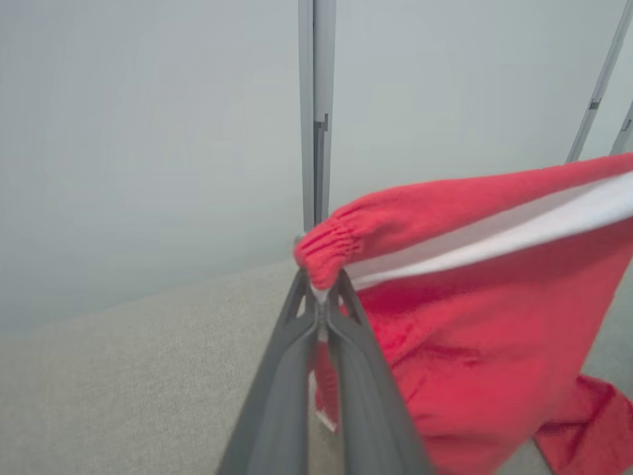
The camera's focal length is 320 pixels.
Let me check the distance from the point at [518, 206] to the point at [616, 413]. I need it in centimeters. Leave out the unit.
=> 23.0
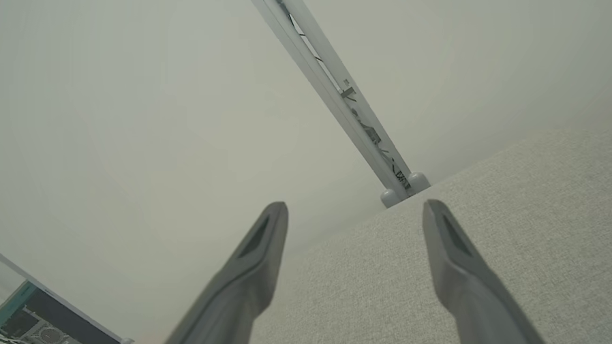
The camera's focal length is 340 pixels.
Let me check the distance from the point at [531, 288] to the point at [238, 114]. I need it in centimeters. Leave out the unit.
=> 62.3
